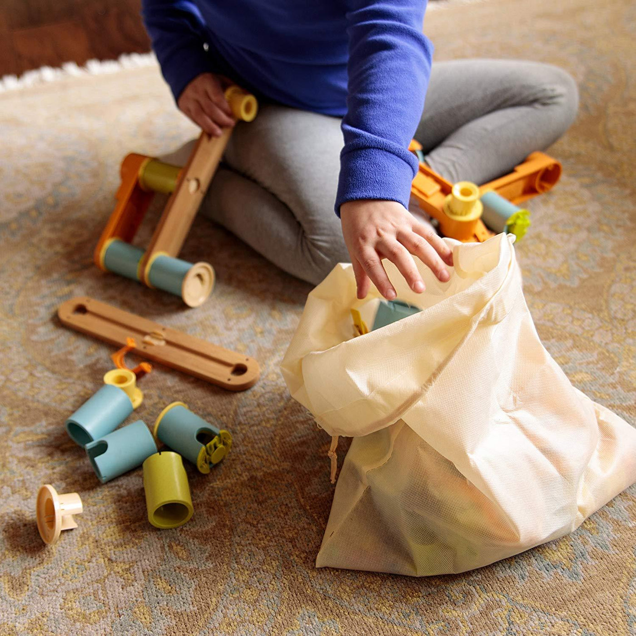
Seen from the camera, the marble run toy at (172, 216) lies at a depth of 99.0 cm.
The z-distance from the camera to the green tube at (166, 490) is 78.5 cm.
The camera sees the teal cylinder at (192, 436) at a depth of 82.3 cm.
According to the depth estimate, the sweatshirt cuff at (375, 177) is 78.0 cm from the camera.
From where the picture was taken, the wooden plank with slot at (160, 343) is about 93.0 cm away.
